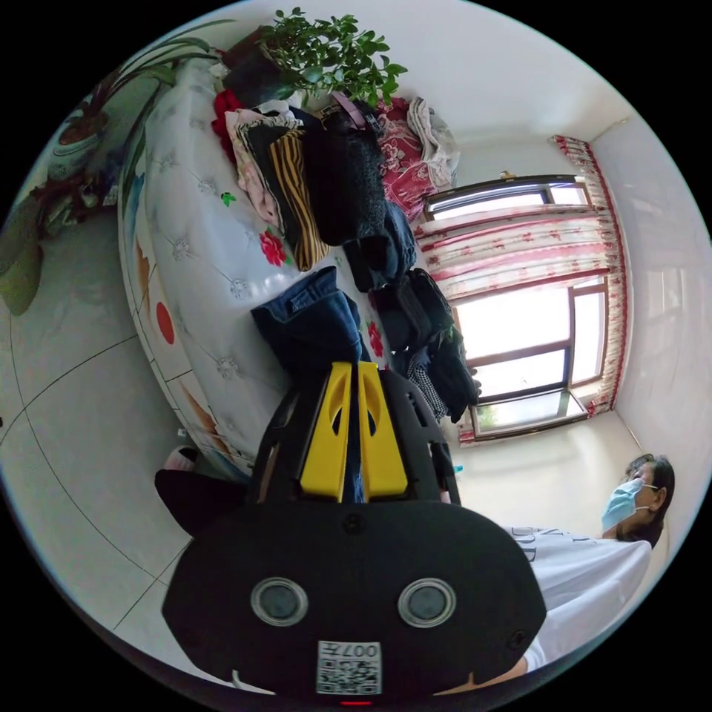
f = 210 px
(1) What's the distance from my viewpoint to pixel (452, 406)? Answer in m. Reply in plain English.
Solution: I'd say 1.20 m.
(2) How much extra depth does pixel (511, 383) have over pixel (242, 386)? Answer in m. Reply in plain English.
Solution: Pixel (511, 383) is 2.77 m farther back.
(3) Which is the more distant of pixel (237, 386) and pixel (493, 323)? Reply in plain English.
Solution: Pixel (493, 323) is further.
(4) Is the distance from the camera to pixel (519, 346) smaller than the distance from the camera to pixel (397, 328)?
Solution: no
